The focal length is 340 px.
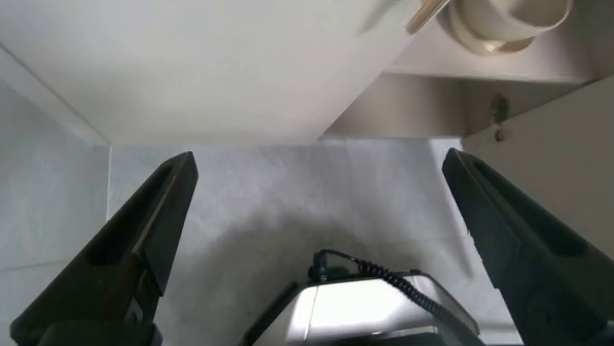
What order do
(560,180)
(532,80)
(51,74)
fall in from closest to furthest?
(51,74) → (532,80) → (560,180)

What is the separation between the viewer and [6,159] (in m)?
0.362

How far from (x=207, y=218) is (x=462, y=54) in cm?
56.6

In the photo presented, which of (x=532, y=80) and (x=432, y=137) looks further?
(x=432, y=137)

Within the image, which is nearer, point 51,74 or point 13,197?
point 51,74

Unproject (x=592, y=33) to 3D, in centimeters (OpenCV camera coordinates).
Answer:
(44.6, -21.8, 53.6)

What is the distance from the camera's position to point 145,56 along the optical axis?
313 millimetres

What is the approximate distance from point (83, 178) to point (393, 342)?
588 mm

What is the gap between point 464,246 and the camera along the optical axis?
883mm

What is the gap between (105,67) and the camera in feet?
1.055

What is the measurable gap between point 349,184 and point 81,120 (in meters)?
0.571

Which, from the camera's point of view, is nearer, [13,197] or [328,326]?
[13,197]

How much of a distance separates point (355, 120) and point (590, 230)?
452 millimetres

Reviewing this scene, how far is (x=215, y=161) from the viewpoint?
750 millimetres

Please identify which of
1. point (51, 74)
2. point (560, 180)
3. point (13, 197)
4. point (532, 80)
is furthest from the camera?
point (560, 180)

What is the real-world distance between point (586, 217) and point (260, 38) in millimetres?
615

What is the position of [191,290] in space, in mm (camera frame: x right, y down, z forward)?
(-241, 245, 690)

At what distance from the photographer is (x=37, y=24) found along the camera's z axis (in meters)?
0.254

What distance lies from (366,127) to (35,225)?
0.583 metres

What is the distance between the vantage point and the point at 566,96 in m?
0.570

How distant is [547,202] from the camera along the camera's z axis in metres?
0.634

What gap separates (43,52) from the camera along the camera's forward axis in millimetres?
287

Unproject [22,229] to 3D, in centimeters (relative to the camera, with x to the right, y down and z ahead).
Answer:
(-34.7, 6.8, 39.4)
